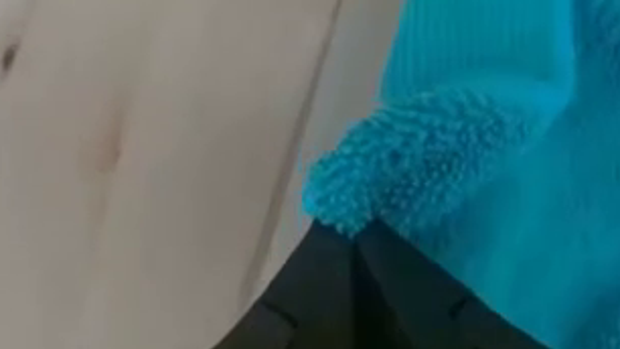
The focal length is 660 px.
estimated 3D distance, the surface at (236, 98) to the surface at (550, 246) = 84 mm
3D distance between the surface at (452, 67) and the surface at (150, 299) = 94 mm
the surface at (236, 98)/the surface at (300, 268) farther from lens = The surface at (236, 98)
